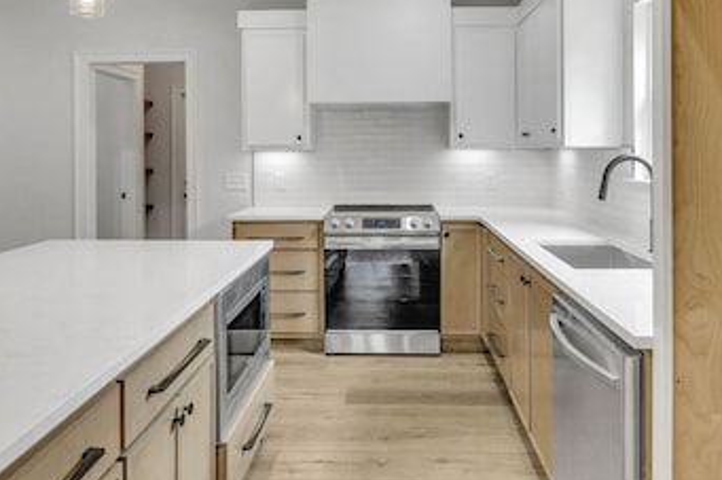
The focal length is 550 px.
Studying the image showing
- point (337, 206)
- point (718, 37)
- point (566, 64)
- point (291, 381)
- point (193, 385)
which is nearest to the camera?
point (718, 37)

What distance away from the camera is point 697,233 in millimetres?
1153

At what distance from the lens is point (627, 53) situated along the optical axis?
2660mm

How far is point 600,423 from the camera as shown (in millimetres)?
1533

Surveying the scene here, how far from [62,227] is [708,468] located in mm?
4535

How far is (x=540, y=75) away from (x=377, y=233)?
1.40m

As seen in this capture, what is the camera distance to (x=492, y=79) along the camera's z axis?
3.72 metres

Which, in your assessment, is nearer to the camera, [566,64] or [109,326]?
[109,326]

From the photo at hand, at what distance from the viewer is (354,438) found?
2703 mm

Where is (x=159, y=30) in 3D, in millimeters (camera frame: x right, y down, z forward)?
(-1546, -1636, 4177)

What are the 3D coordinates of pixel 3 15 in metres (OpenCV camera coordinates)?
(-2.78, -1.77, 4.26)

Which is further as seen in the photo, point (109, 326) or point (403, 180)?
point (403, 180)

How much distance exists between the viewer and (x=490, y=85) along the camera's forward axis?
12.2 ft

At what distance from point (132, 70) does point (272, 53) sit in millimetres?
2128

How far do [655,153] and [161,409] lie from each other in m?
1.31

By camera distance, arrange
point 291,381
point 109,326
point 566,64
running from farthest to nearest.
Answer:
point 291,381 → point 566,64 → point 109,326

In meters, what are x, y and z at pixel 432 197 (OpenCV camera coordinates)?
(0.56, -0.35, 4.21)

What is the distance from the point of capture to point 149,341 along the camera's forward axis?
4.16 ft

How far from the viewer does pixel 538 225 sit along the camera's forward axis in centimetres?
326

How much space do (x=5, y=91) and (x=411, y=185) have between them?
3.26 m

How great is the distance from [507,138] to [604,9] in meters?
1.24

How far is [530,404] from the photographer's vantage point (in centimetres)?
240

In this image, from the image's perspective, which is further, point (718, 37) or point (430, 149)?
point (430, 149)
